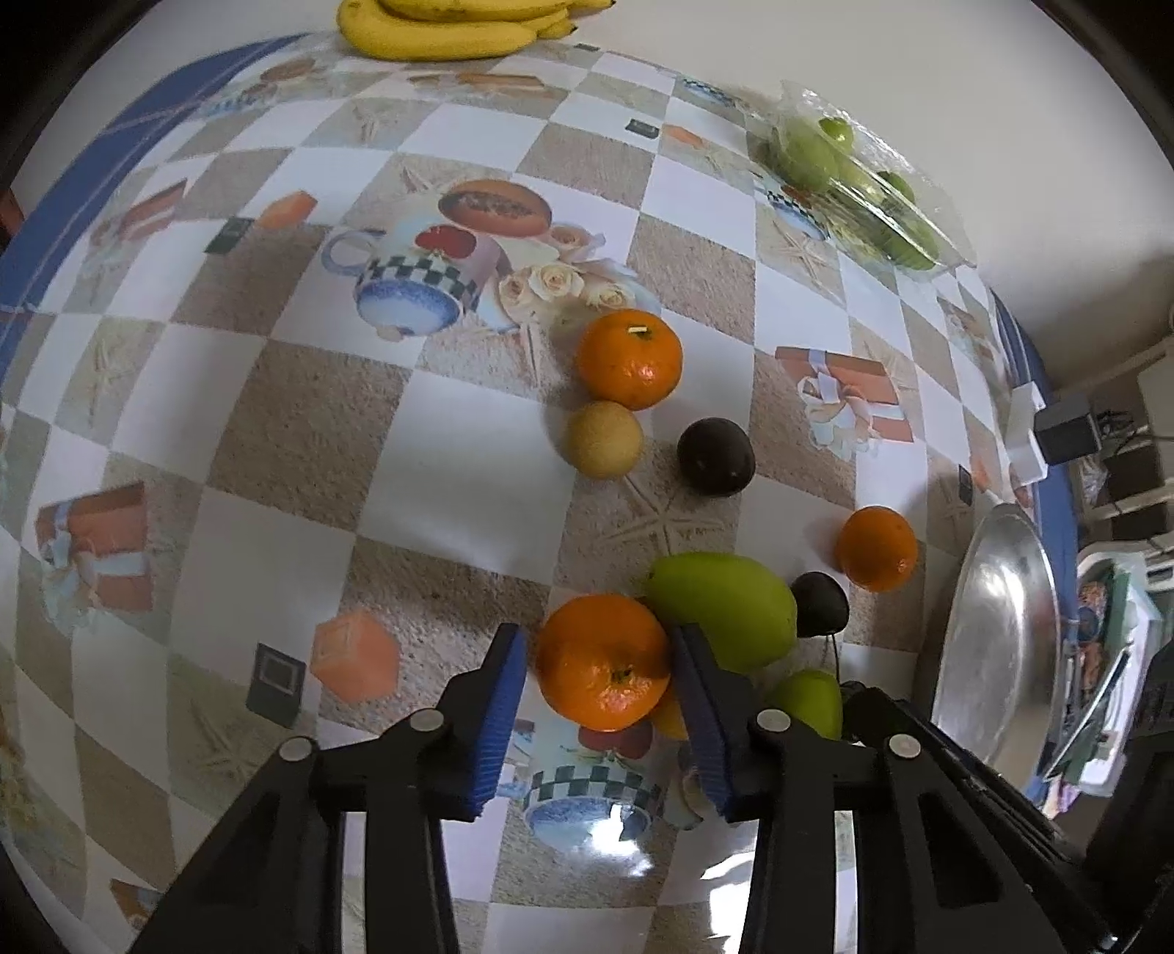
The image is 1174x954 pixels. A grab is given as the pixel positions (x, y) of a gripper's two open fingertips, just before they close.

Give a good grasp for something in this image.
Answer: [[851, 487], [867, 617]]

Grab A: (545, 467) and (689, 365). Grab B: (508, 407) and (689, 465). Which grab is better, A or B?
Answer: A

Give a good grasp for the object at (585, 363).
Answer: [[543, 376], [695, 390]]

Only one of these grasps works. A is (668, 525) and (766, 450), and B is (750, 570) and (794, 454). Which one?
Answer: A

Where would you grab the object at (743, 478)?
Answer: [[696, 564], [726, 384]]

